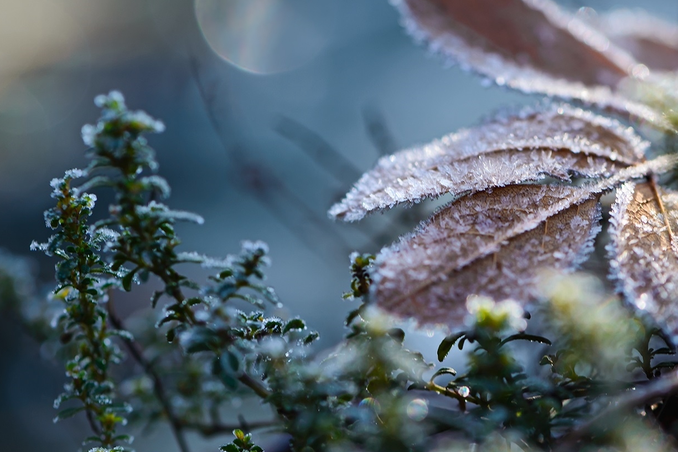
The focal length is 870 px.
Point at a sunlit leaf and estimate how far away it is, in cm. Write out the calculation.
Pixel: (493, 245)
Edge pixels: (377, 296), (676, 160)
Size in the image = sqrt((676 - 377)^2 + (296 - 160)^2) = 328 px
Real size ≈ 4.5 cm
Depth = focal length * real size / size in the image = 870 * 4.5 / 328 = 11.9 cm
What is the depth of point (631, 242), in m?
0.120
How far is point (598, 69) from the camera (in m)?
0.176
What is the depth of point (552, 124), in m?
0.143
